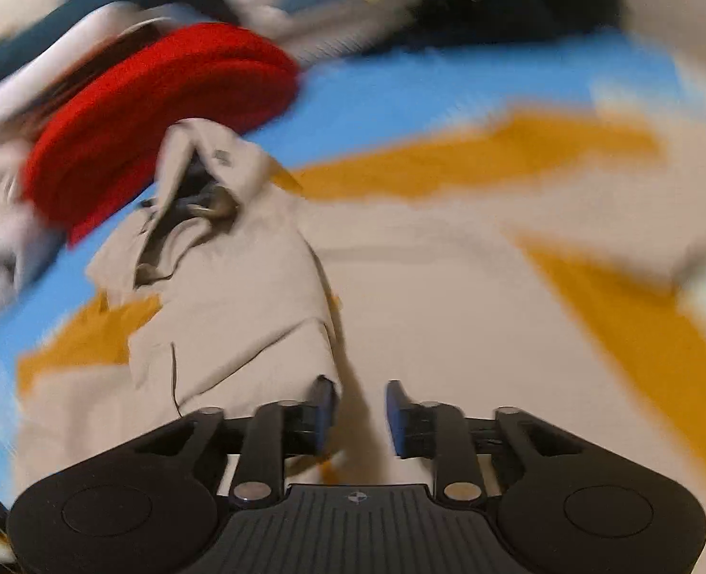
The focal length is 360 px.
Q: Depth reading at the hood located at [201, 185]? [meters] Number only.
A: 0.402
Q: Need depth of the surface at [601, 108] from the camera. [meters] Number only.
A: 0.352
Q: Measure how far the surface at [118, 227] and the hood located at [201, 185] are from each other. [meters] Number only.
A: 0.126
